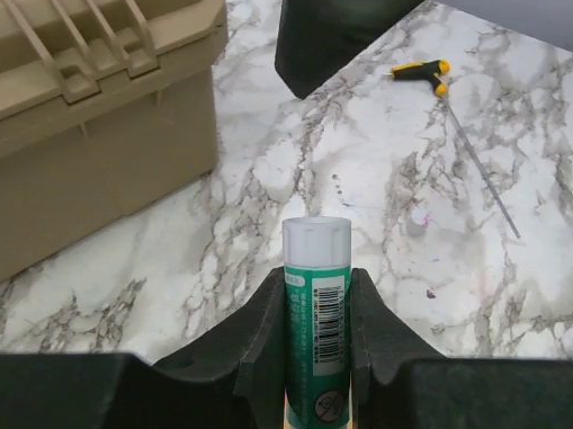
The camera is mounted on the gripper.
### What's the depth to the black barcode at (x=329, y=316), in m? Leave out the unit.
0.121

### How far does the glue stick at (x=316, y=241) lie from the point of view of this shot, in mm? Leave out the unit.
118

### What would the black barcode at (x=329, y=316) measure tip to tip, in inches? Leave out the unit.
0.9

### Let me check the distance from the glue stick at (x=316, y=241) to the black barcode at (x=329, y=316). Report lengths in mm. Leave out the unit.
21

